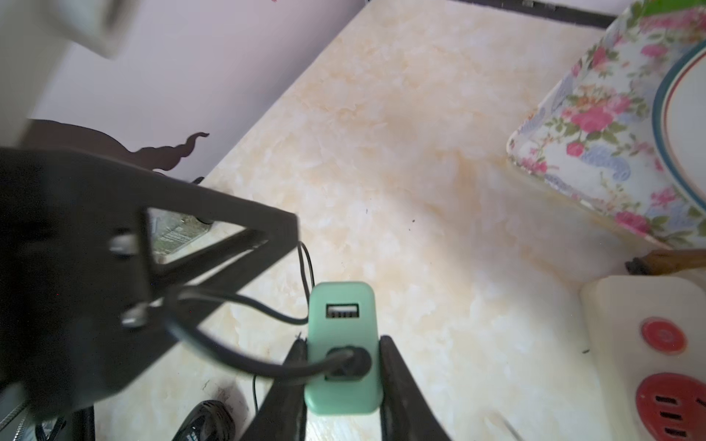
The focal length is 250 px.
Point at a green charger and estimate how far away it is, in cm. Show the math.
Pixel: (342, 392)
Endpoints: (307, 348), (378, 348)
Apparent span = 378 - 307 = 71 px
Real span: about 2.5 cm
Depth = focal length * real span / apparent span = 250 * 2.5 / 71 = 8.8 cm
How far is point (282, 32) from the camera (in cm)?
41.9
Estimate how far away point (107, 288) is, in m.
0.069
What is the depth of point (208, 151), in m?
0.463
